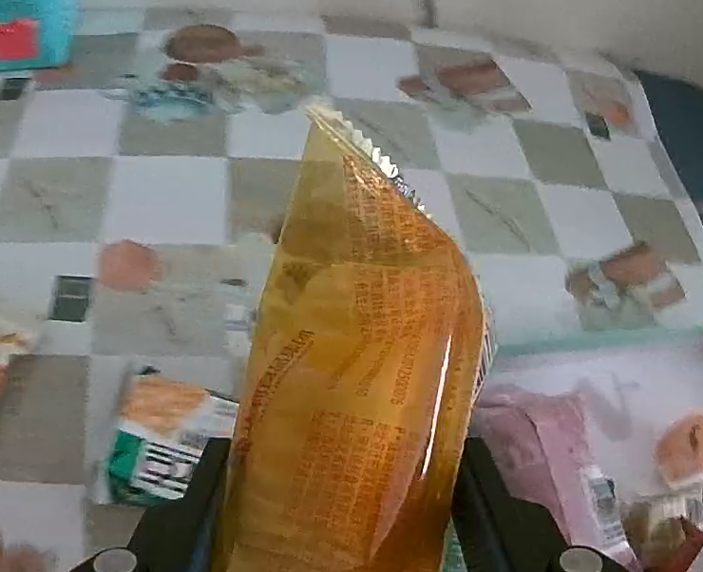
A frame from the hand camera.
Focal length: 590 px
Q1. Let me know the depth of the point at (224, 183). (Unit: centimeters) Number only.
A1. 31.2

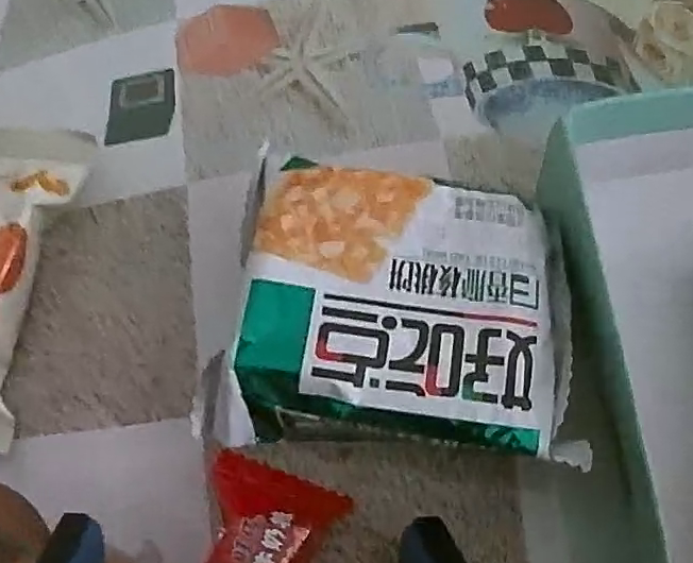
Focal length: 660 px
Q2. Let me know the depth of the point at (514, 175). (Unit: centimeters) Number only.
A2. 15.6

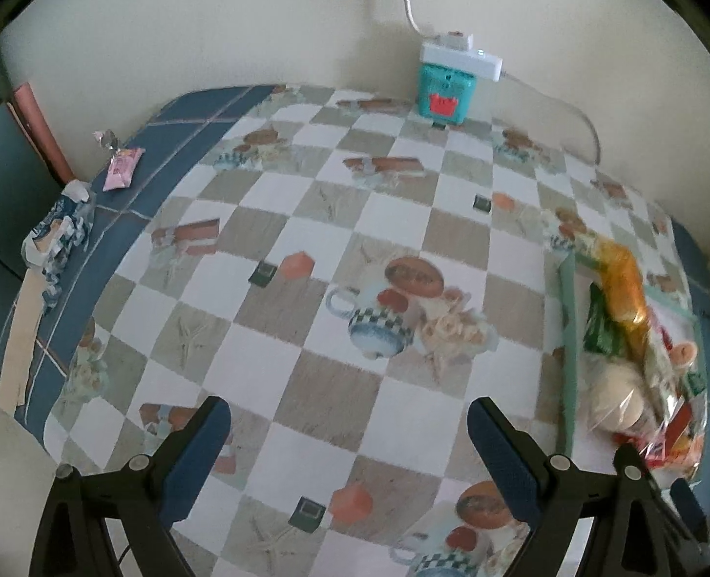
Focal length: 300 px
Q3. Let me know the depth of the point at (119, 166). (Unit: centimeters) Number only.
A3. 32.0

